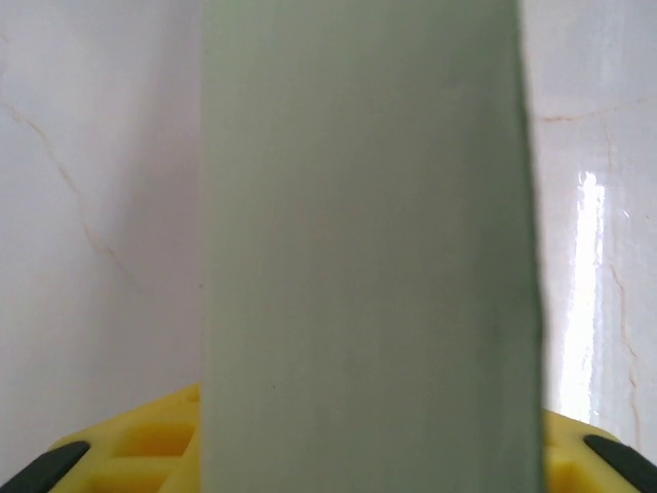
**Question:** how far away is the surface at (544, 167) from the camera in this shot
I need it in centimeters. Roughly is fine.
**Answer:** Estimated at 21 cm.

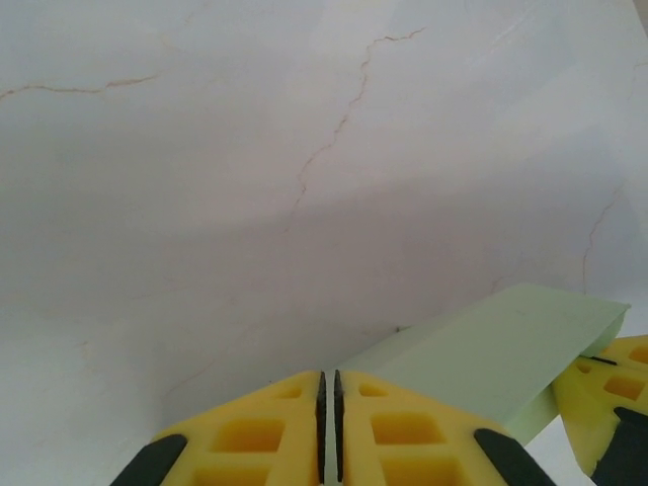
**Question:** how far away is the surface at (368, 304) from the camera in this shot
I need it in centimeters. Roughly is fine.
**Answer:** Estimated at 25 cm.

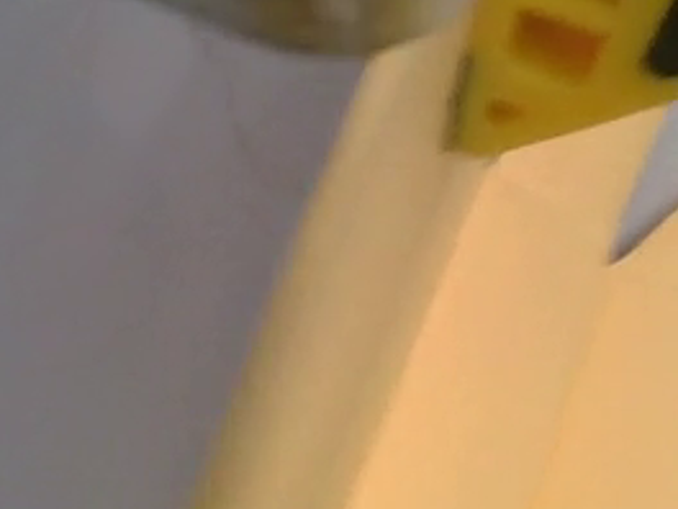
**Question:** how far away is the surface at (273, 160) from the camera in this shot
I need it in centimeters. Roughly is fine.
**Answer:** Estimated at 28 cm.

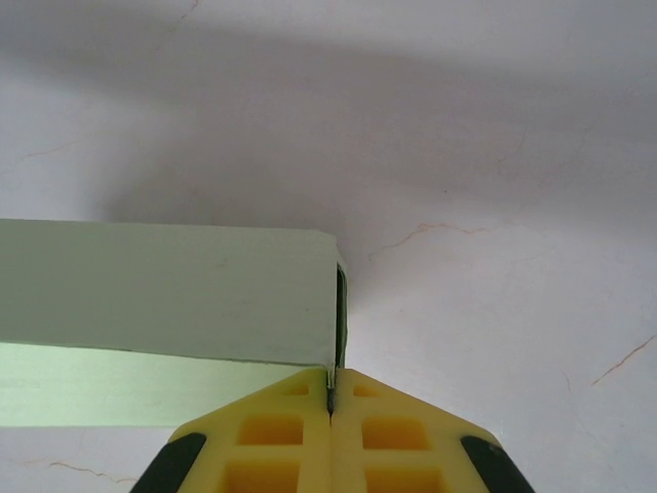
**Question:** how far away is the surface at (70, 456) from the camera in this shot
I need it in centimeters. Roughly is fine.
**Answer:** Estimated at 25 cm.

